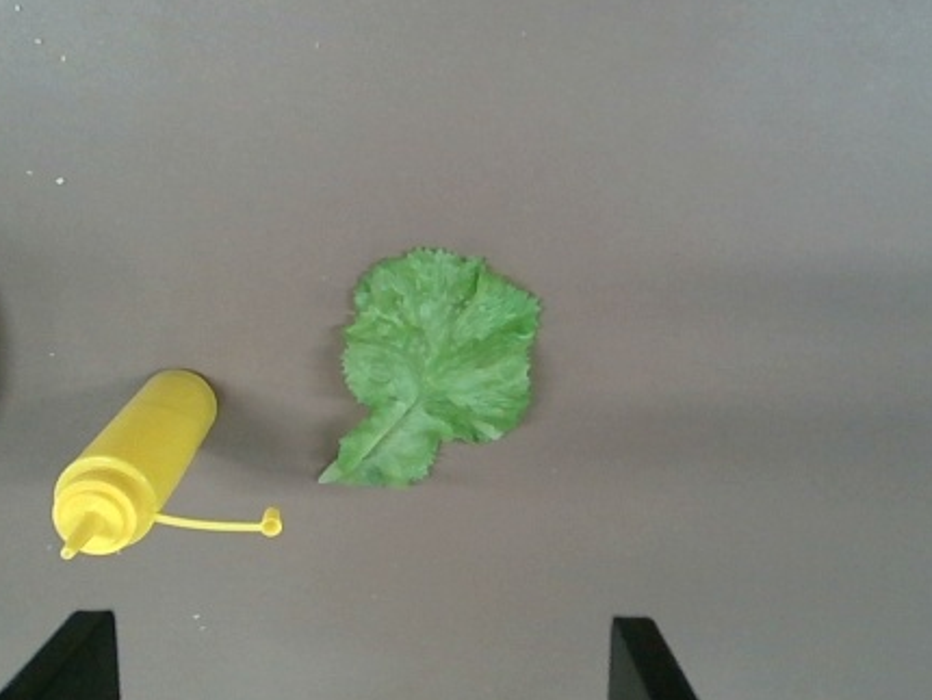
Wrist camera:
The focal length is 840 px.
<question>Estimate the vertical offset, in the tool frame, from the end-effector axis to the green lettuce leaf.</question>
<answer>Up: 1.6 centimeters.</answer>
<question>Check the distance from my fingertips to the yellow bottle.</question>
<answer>25.0 centimeters.</answer>
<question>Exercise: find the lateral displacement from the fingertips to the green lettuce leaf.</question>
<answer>Right: 2.0 centimeters.</answer>
